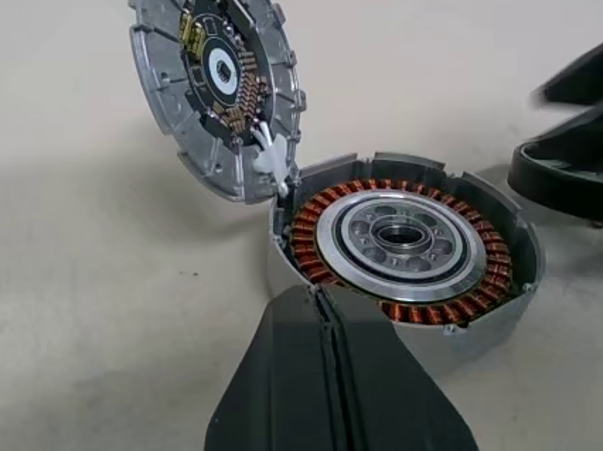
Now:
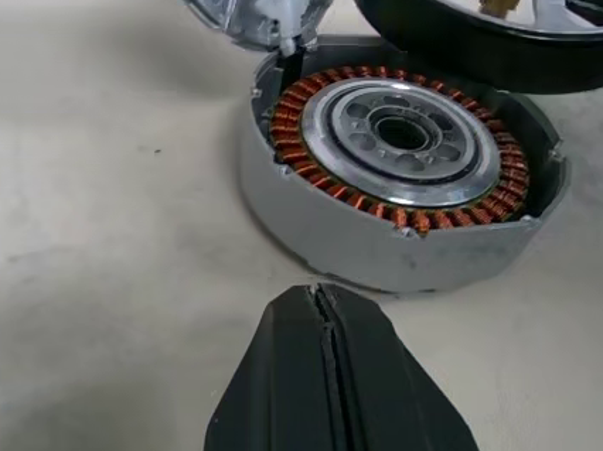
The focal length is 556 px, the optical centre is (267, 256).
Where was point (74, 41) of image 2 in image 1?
[83, 203]
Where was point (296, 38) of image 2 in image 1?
[286, 180]
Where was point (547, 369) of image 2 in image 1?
[552, 414]
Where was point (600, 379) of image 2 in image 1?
[597, 413]
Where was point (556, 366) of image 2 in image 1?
[559, 410]
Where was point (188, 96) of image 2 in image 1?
[195, 234]
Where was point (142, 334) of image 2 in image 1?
hidden
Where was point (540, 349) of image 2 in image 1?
[542, 398]
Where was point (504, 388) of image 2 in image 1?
[523, 438]
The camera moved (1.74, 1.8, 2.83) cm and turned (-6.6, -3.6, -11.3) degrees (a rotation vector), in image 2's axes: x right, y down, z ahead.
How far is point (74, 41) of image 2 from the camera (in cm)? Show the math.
Same point in image 1: (83, 203)
Lens distortion: small
Corrected for the turn = (83, 203) rotated by (6.6, 3.6, 11.3) degrees = (138, 107)
Shift in y = 107 - 41 = 66 px
Pixels from centre = 107 - 256 = -149 px
Depth = (focal length * move down - pixels from centre * move ahead) / shift = (556 * 1.8 - (-149) * 2.83) / 66 = (1000.8 - (-421.67)) / 66 = 1422.47 / 66 = 21.6 cm
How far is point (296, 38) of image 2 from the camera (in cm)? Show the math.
Same point in image 1: (286, 180)
Lens distortion: small
Corrected for the turn = (286, 180) rotated by (6.6, 3.6, 11.3) degrees = (343, 122)
Shift in y = 122 - 38 = 84 px
Pixels from centre = 122 - 256 = -134 px
Depth = (focal length * move down - pixels from centre * move ahead) / shift = (556 * 1.8 - (-134) * 2.83) / 84 = (1000.8 - (-379.22)) / 84 = 1380.02 / 84 = 16.4 cm
